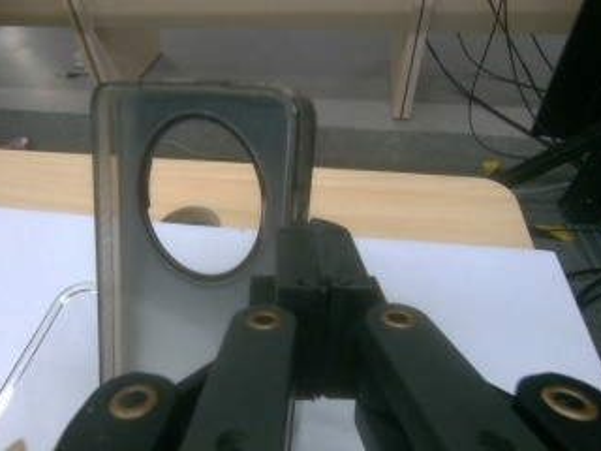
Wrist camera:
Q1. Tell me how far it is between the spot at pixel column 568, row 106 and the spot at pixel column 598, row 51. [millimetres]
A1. Around 158 millimetres

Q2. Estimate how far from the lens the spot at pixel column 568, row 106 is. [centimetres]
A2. Around 126.2 centimetres

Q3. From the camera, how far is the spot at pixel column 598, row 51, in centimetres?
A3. Around 115.5 centimetres

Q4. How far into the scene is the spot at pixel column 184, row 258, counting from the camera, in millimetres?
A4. Around 264 millimetres

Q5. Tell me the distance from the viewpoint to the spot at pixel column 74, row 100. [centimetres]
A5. Around 170.6 centimetres

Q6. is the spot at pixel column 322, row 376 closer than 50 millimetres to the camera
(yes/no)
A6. No

